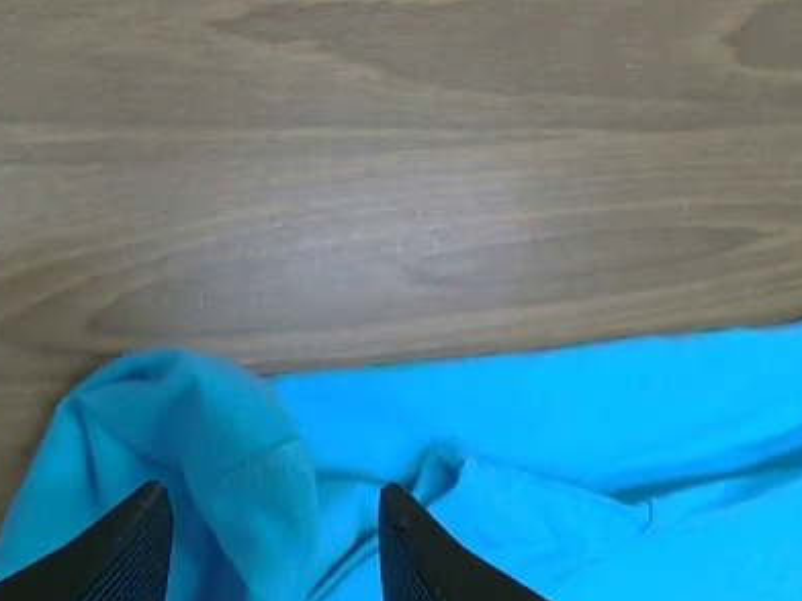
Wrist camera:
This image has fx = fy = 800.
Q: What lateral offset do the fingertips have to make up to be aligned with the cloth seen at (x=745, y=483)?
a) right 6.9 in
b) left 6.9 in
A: a) right 6.9 in
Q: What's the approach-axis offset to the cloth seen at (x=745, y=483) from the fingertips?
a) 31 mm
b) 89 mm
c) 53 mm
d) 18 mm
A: b) 89 mm
